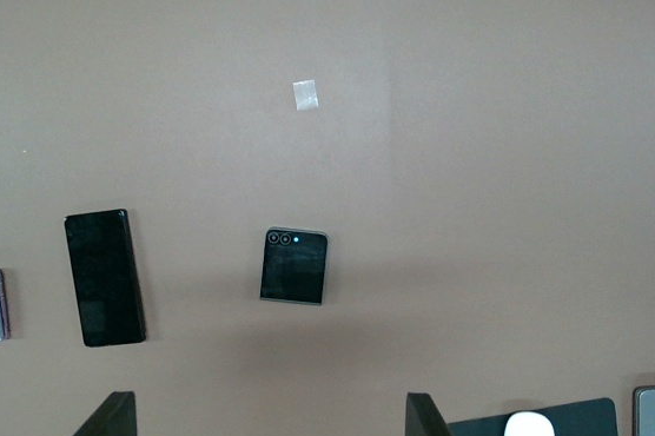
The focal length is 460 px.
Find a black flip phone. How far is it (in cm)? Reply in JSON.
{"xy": [99, 240], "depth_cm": 52.8}
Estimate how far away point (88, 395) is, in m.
0.555
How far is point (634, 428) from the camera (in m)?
0.539
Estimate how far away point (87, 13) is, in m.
0.499
